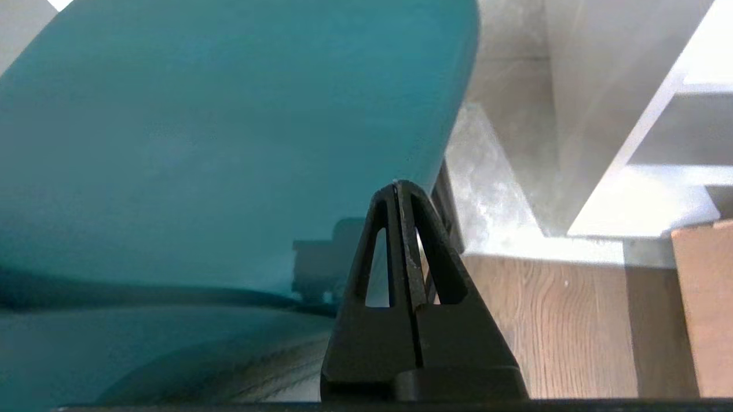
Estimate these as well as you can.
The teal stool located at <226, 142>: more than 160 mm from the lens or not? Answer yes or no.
yes

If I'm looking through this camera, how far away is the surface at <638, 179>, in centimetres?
The camera is 67.1 cm from the surface at <638, 179>.

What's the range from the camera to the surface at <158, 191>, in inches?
I'd estimate 9.6 in.

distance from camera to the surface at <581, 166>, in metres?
That's 0.627 m.

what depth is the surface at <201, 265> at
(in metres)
The surface at <201, 265> sits about 0.215 m away.

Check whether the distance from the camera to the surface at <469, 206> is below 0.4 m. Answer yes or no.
no

